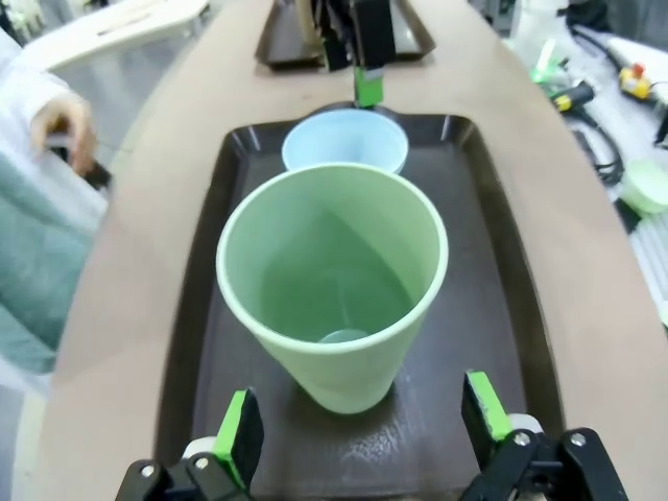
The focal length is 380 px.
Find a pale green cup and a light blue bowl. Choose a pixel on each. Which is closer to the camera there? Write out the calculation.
Pale green cup: at (332, 251), depth ≈ 20.6 cm
Light blue bowl: at (347, 136), depth ≈ 35.8 cm
Compare the depths: 20.6 < 35.8
Answer: pale green cup
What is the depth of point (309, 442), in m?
0.245
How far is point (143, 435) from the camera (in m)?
0.253
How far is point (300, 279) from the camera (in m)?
0.211
